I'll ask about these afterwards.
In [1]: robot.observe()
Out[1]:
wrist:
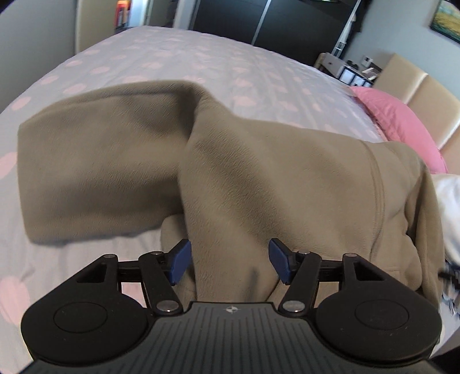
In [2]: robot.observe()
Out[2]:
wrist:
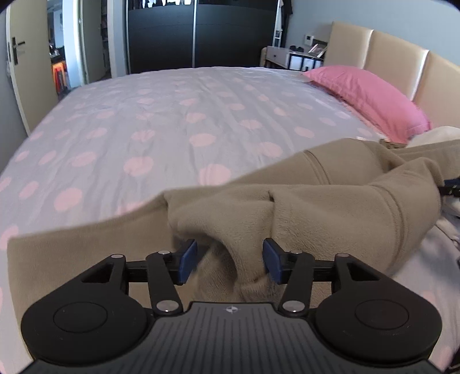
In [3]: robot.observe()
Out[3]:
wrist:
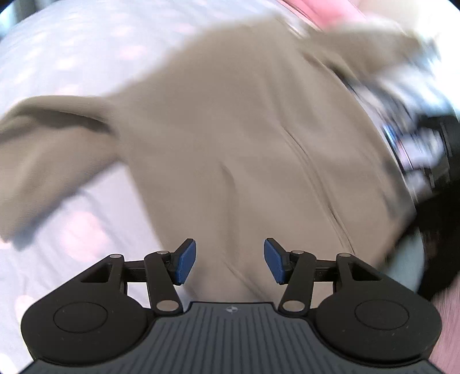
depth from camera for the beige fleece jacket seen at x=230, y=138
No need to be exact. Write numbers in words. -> one foot
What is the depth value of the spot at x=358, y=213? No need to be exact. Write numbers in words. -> one foot
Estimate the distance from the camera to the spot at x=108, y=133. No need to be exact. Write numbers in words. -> one foot
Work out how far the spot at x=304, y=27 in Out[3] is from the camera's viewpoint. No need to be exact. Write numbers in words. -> two feet
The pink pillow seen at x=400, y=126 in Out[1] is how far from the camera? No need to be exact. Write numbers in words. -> three feet
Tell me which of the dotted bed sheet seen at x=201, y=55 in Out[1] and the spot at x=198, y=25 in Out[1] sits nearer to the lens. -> the dotted bed sheet seen at x=201, y=55 in Out[1]
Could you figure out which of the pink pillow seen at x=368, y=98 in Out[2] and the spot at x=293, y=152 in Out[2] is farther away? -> the pink pillow seen at x=368, y=98 in Out[2]
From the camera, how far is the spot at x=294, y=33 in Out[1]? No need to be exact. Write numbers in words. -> six feet
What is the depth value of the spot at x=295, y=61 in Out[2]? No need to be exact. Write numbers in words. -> five feet
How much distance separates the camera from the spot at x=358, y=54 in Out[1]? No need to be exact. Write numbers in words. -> six feet
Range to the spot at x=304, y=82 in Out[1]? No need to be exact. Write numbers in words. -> three feet
